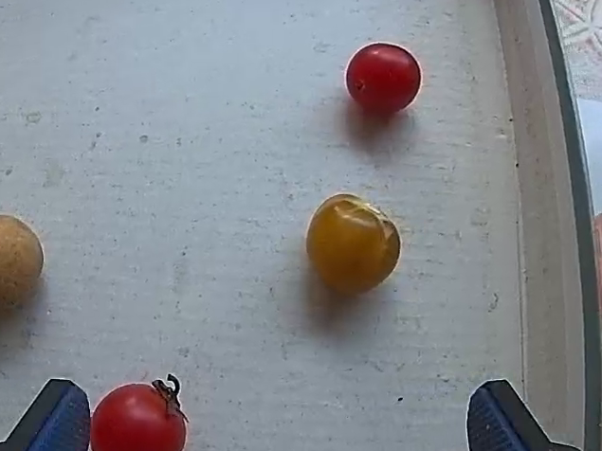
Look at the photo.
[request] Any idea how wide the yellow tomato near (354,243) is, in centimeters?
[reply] About 2.2 centimeters.
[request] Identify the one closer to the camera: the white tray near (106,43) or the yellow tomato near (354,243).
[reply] The yellow tomato.
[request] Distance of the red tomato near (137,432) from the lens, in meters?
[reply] About 0.119 meters.
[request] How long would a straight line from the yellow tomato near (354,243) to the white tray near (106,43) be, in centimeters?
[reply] About 10.4 centimeters.
